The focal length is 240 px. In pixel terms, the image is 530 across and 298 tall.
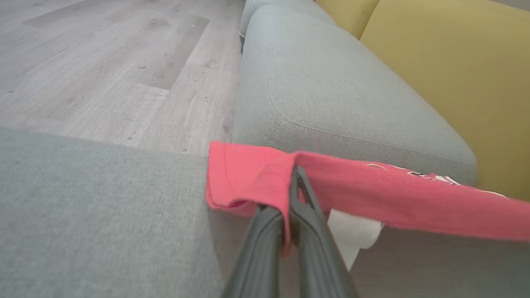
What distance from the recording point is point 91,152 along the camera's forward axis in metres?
0.226

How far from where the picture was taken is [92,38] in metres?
1.209

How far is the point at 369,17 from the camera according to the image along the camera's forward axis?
1.339 metres

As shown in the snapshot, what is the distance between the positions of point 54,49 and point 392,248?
1.384 metres

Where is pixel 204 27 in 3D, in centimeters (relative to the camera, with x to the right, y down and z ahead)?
(-43.3, -88.6, 181.2)

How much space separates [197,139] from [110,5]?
143.5 cm

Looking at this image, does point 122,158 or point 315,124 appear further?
point 315,124

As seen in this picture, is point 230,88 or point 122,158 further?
point 230,88

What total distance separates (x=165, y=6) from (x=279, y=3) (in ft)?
3.555

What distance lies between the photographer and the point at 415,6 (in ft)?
3.154

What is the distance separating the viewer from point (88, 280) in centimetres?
14.2

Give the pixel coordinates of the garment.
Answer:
(396,198)

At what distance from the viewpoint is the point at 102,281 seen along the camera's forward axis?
0.469 ft

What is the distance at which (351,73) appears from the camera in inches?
25.14

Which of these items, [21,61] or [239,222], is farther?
[21,61]

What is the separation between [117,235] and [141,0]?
2.259 metres

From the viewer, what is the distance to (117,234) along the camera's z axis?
6.62 inches

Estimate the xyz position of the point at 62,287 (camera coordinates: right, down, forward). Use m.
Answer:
(-0.112, 0.076, 0.136)
